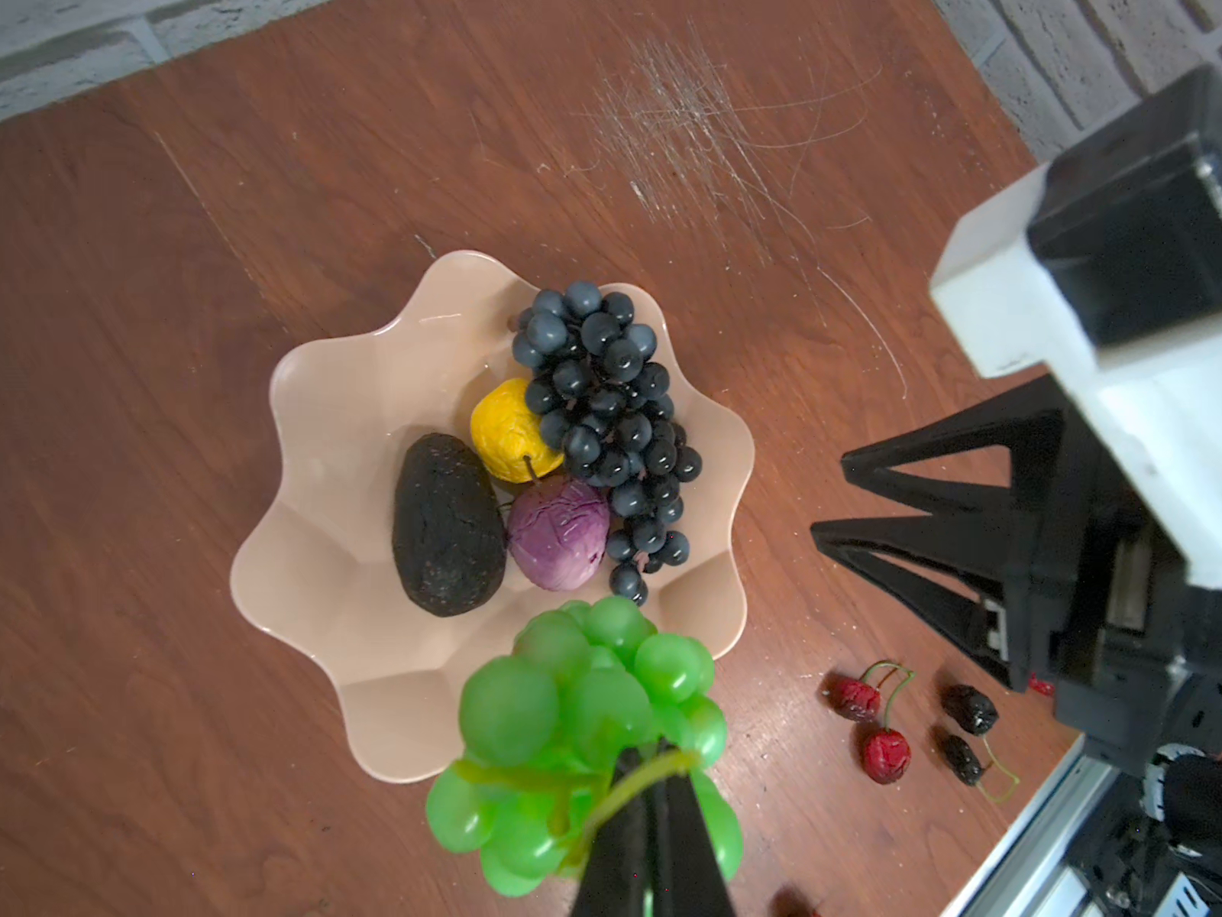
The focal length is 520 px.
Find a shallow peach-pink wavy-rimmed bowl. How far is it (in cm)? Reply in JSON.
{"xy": [386, 387], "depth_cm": 28.4}
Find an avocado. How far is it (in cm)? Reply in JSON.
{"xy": [447, 513], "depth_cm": 25.8}
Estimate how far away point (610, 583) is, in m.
0.289
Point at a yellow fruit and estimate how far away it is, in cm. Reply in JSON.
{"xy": [509, 444], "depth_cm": 27.2}
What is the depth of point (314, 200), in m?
0.323
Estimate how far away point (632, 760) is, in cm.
8.8
